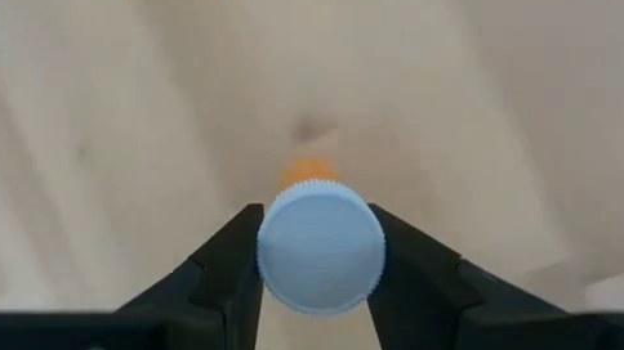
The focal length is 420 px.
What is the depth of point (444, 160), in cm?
18.8
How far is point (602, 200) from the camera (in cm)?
17.6
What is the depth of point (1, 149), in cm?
23.2
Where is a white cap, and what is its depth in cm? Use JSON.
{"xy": [322, 248], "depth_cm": 8.0}
